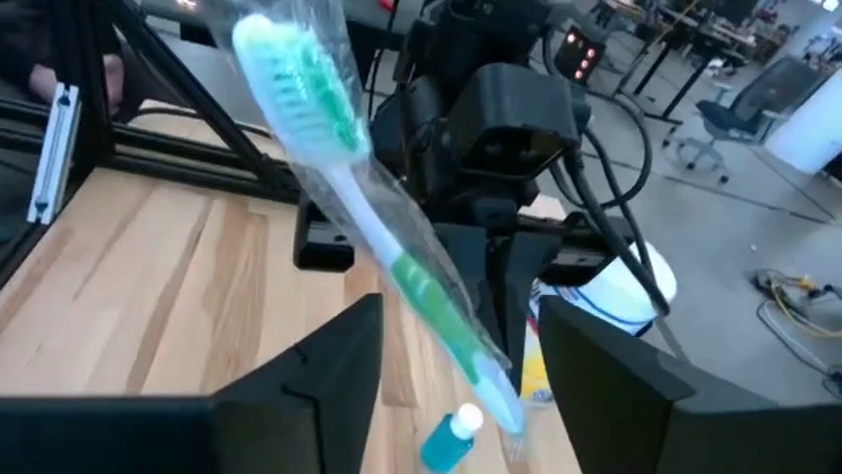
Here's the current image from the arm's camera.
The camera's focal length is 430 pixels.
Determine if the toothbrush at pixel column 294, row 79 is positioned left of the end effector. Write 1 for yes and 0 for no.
1

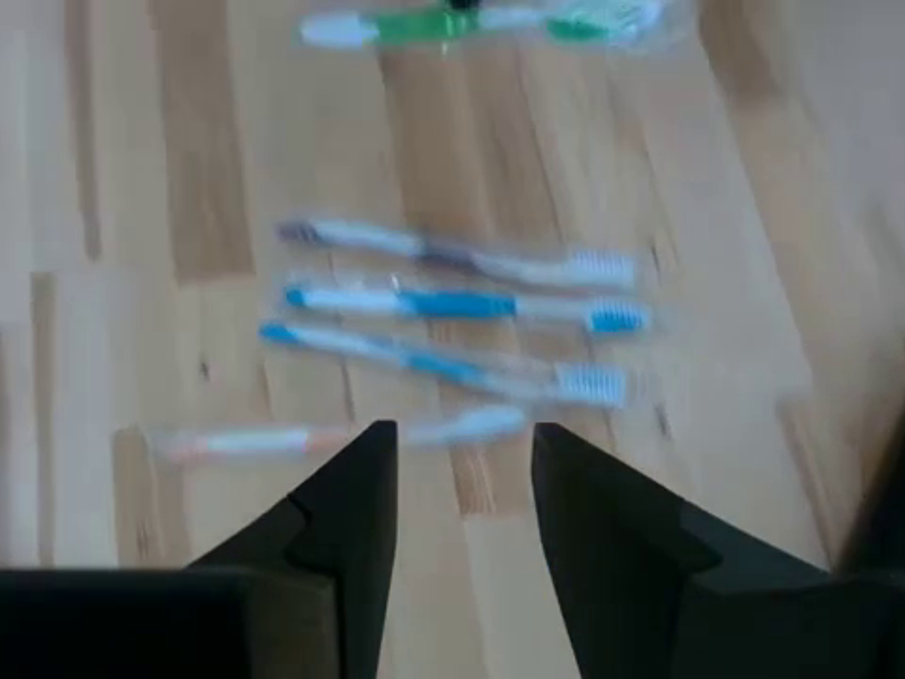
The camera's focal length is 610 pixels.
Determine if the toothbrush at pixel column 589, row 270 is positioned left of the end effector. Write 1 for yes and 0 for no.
0

